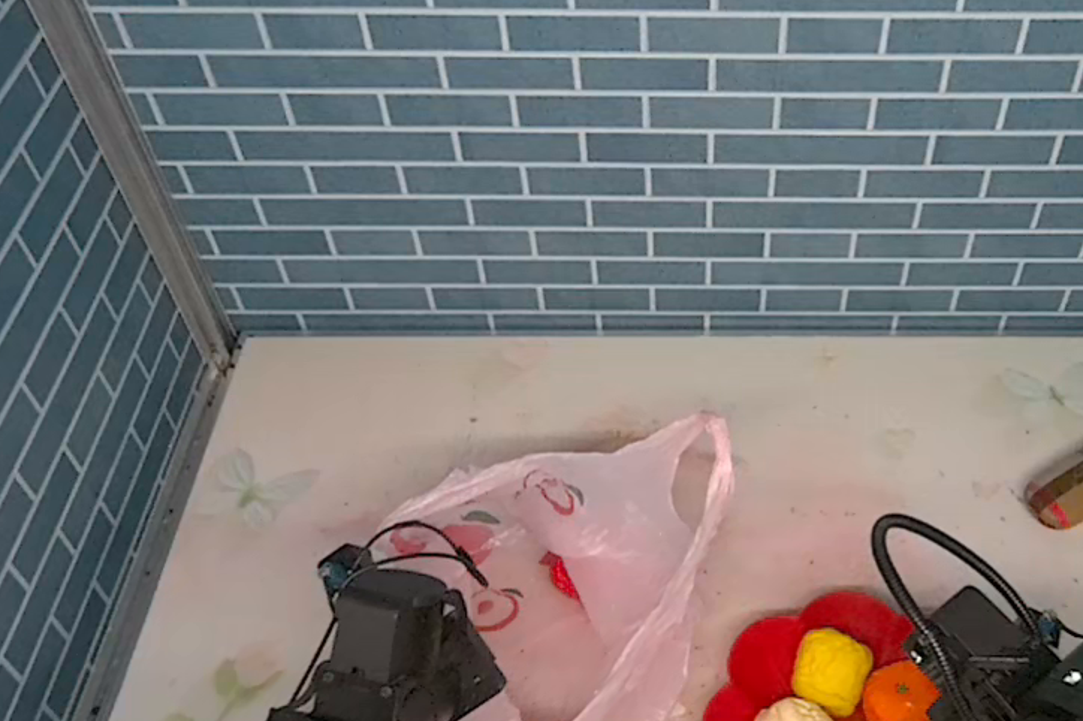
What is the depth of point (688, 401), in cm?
119.2
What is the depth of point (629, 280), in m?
1.213
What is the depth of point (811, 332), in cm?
124.7
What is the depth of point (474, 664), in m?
0.774
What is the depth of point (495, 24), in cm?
97.9
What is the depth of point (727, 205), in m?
1.131
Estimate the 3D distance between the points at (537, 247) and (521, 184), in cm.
8.4
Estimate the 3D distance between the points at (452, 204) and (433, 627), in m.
0.582
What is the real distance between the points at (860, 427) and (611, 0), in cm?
48.9
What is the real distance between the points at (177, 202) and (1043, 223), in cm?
89.5
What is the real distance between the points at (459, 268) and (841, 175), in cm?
42.0
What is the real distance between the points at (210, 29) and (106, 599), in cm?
54.2
